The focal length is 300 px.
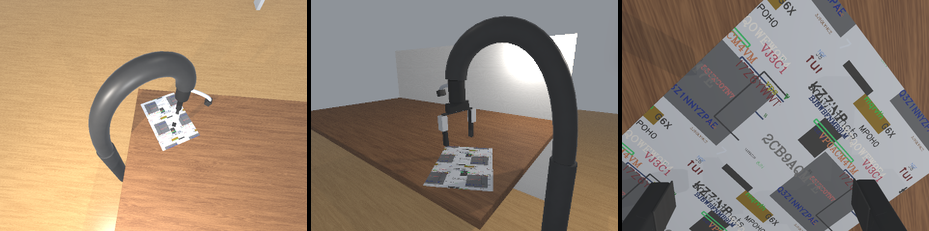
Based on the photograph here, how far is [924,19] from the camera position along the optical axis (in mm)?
228

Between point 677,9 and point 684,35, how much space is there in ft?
0.06

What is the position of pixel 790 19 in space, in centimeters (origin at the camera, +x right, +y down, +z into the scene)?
(1.2, -7.2, 22.3)

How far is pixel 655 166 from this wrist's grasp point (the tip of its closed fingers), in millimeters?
123

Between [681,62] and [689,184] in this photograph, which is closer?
[681,62]

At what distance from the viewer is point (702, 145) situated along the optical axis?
254 mm

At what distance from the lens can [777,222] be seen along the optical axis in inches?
11.17

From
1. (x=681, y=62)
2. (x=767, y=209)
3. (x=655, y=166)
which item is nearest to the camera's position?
(x=681, y=62)

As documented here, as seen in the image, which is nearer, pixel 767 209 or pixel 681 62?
pixel 681 62

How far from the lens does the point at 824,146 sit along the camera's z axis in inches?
10.21

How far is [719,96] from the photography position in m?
0.24

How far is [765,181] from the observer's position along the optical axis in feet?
0.88

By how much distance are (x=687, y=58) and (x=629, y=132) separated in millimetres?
80

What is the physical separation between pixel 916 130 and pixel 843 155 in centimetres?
6.6

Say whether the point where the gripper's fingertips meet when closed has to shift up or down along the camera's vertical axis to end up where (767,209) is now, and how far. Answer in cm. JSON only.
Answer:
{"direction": "down", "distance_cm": 4.0}

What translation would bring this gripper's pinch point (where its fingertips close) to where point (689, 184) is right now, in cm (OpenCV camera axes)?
(-7.0, 1.4, 8.3)

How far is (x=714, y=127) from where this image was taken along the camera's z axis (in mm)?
249

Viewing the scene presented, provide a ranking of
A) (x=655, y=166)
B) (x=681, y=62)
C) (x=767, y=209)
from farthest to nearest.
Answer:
(x=767, y=209) → (x=655, y=166) → (x=681, y=62)

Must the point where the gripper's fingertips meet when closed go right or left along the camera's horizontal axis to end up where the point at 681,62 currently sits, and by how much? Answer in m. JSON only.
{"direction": "left", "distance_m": 0.065}

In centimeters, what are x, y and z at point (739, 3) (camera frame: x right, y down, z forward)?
(-2.7, -8.2, 21.8)

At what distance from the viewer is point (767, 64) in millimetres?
234

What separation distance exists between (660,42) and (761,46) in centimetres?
7.6

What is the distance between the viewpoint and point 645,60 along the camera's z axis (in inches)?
8.99

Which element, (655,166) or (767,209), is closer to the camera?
(655,166)

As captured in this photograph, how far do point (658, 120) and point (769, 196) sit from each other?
0.12 meters

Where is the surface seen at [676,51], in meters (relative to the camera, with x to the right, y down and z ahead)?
(-0.075, -0.049, 0.227)

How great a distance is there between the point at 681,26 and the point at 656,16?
0.062 feet
